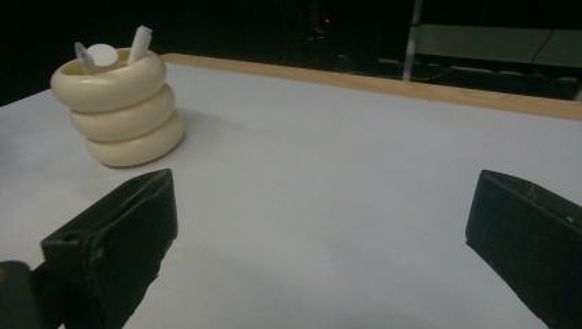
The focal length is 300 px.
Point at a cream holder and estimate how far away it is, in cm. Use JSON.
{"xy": [120, 99], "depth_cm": 26.6}
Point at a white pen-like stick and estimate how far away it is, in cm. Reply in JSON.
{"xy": [142, 37], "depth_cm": 27.7}
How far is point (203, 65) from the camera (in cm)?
60.1
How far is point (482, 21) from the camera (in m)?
1.476
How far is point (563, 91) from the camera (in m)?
1.586
